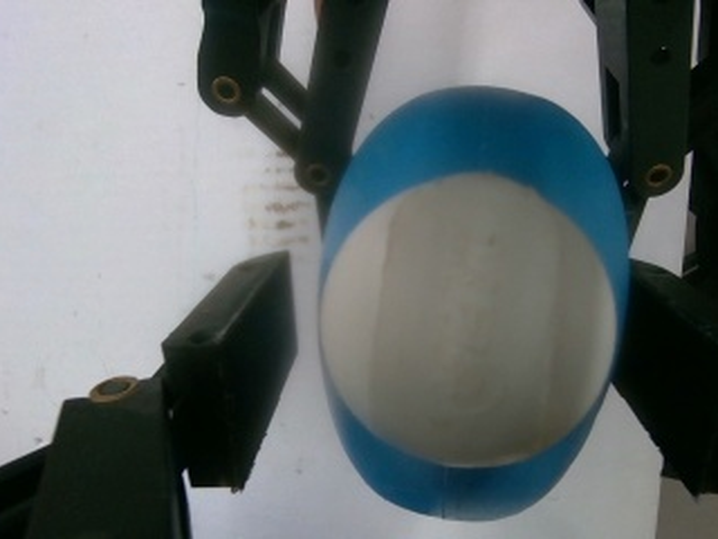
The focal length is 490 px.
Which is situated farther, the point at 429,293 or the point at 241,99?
the point at 241,99

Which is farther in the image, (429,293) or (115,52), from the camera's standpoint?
(115,52)

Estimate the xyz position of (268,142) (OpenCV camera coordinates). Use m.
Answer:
(-0.056, -0.080, 0.311)

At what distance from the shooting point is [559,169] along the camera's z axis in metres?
0.07

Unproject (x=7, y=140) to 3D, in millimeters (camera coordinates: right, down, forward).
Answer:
(-238, -88, 350)

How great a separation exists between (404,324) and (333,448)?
271mm

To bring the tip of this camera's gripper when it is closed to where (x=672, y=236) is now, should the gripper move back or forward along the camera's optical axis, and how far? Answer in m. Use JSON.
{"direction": "forward", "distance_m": 0.154}

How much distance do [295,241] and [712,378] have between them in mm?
263

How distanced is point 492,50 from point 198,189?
20.2 cm

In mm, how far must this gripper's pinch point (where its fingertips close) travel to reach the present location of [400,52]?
227

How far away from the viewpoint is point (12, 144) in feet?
1.15

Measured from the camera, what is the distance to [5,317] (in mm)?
357

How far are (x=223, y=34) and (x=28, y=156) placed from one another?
0.33 meters

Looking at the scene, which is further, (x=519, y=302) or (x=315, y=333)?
(x=315, y=333)

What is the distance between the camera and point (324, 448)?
12.38 inches

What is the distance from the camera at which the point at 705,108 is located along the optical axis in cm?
8.8

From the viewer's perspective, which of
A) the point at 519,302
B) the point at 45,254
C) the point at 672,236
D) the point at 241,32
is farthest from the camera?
the point at 45,254

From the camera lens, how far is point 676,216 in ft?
0.87

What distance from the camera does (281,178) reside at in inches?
12.26

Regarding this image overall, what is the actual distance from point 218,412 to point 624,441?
280 millimetres

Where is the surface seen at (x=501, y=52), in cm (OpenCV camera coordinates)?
(8.4, -12.7, 28.0)

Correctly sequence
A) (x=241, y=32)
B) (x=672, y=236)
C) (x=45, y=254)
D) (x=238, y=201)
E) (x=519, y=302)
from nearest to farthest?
1. (x=519, y=302)
2. (x=241, y=32)
3. (x=672, y=236)
4. (x=238, y=201)
5. (x=45, y=254)

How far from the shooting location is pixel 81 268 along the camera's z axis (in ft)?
1.13

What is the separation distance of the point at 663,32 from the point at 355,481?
0.30m

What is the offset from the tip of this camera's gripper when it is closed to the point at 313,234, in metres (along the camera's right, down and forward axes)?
(-0.047, -0.029, 0.196)

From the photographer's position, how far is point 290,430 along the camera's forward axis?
31.8cm

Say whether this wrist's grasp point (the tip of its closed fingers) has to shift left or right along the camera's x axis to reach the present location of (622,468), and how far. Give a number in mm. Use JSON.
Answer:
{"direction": "right", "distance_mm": 139}
